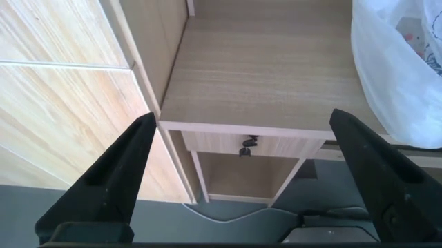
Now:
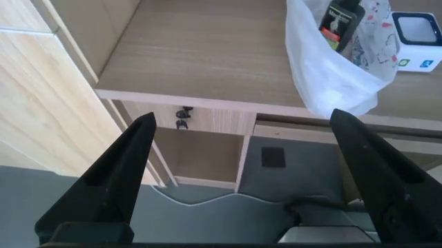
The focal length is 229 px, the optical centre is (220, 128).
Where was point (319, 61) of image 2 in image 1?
[418, 90]
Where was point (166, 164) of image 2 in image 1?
[204, 184]
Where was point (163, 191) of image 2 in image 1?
[194, 208]
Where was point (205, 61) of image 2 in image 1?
[269, 85]
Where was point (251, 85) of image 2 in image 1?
[324, 110]
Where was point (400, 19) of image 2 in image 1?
out of view
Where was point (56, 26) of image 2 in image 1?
[132, 61]
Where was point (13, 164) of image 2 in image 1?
[42, 186]
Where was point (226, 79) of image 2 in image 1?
[296, 105]
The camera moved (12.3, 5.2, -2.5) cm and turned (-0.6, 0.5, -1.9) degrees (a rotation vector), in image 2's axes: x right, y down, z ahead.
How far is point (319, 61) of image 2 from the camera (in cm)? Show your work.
In image 1: (418, 90)
Lens distortion: small
With the camera's turn undone = (418, 90) rotated by (0.6, -0.5, 1.9) degrees = (416, 94)
Parallax in x = 416 − 319 = 97 px
Pixels from centre = 416 − 220 = 196 px
Depth = (focal length × move right − pixels from centre × move ahead) / parallax = (229 × 12.3 − 196 × (-2.5)) / 97 = (2816.7 − (-490)) / 97 = 3306.7 / 97 = 34.1 cm
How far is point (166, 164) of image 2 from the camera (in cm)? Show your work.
In image 1: (204, 184)
Lens distortion: small
With the camera's turn undone = (204, 184) rotated by (0.6, -0.5, 1.9) degrees = (200, 181)
Parallax in x = 200 − 166 = 34 px
Pixels from centre = 200 − 220 = -20 px
Depth = (focal length × move right − pixels from centre × move ahead) / parallax = (229 × 12.3 − (-20) × (-2.5)) / 34 = (2816.7 − 50) / 34 = 2766.7 / 34 = 81.4 cm
